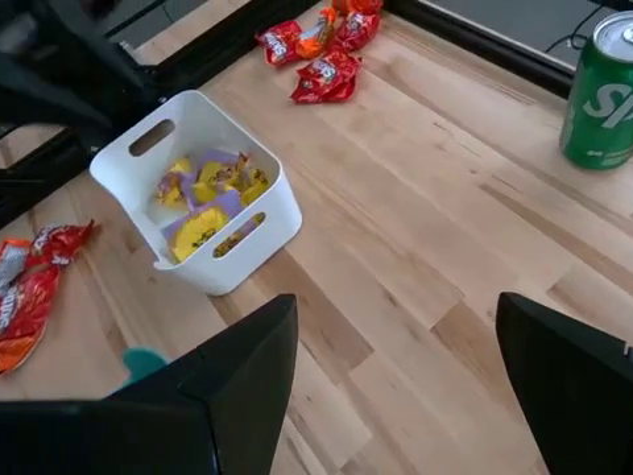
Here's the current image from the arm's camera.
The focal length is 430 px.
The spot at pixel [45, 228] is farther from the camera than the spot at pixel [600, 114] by 200 millimeters.
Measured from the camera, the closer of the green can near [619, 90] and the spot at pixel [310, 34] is the green can near [619, 90].
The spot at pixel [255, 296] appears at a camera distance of 419 millimeters.
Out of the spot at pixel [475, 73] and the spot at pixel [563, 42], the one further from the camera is the spot at pixel [563, 42].
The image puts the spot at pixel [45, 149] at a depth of 612 millimeters.
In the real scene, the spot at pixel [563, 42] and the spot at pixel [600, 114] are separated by 1623 millimeters, point to point.
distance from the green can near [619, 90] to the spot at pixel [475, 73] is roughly 207 millimeters
